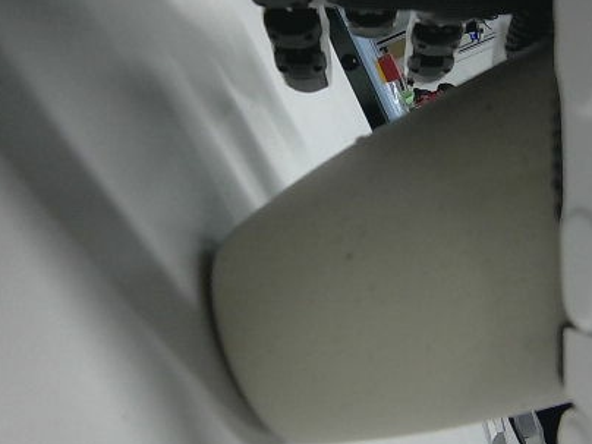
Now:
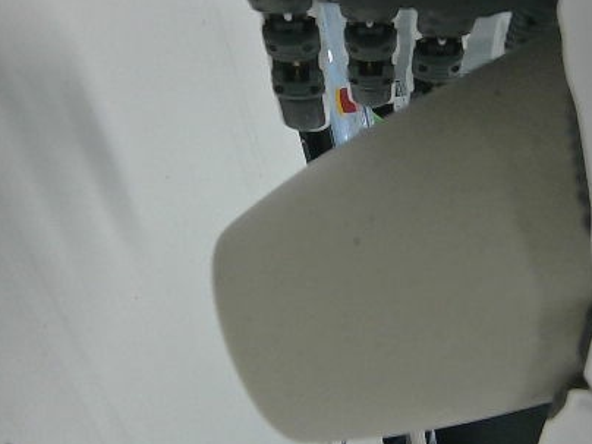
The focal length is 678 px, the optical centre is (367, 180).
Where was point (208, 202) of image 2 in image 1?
hidden
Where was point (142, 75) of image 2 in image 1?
[282, 84]
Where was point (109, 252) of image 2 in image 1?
hidden
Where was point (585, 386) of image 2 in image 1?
on the gripper
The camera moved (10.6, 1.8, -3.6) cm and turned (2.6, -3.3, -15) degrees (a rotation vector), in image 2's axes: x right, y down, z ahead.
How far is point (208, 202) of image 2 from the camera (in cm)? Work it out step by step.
In image 1: hidden, so can't triangulate
Depth by eye: about 41.3 cm
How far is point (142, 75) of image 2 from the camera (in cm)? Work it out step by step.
In image 1: (282, 84)
Lens distortion: small
With the camera's turn undone = (282, 84) rotated by (-2.6, 3.3, 15) degrees = (345, 102)
Shift in x = 345 - 142 = 203 px
Pixels from centre = 345 - 367 = -22 px
Depth = (focal length * move right - pixels from centre * move ahead) / shift = (678 * 10.6 - (-22) * (-3.6)) / 203 = (7186.8 - 79.2) / 203 = 7107.6 / 203 = 35.0 cm
